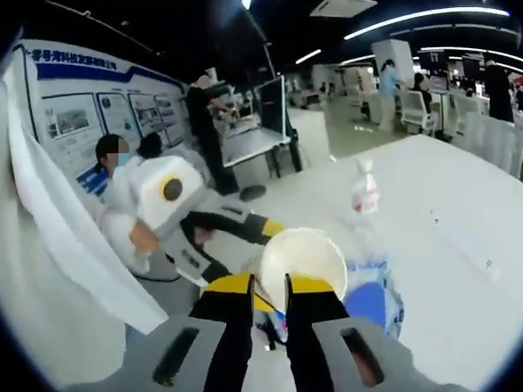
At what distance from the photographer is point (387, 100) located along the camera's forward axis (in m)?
2.630

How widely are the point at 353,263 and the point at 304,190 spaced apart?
34.7cm

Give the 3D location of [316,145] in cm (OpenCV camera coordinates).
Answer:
(65.5, -60.5, 215.5)

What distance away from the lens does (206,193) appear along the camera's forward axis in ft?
0.702

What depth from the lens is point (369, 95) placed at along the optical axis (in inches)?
132.04

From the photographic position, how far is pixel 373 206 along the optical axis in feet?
1.123

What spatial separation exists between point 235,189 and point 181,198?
233.8 cm

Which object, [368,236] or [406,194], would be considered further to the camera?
[406,194]

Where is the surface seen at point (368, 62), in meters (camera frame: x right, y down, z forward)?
(2.952, -3.691, 3.603)

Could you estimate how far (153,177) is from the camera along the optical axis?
0.146 m

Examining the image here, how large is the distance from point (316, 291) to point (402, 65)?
5.808 metres

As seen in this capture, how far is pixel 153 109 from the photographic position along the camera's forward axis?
2874 mm

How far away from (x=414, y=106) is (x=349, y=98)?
9.008 ft

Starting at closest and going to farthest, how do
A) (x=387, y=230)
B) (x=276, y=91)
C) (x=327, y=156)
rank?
(x=387, y=230) → (x=276, y=91) → (x=327, y=156)

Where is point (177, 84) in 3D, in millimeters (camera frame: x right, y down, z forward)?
(-2560, -3318, 4577)

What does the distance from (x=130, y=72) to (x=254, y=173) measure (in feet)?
9.068

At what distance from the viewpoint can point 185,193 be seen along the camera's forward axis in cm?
17.5

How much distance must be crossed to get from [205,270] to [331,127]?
4779 mm

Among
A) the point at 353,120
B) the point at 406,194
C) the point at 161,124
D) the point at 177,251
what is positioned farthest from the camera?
the point at 353,120

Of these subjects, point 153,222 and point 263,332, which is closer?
point 153,222

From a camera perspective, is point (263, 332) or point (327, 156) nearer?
point (263, 332)

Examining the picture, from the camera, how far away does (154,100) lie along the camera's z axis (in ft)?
9.647

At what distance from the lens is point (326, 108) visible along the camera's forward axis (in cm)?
457.7
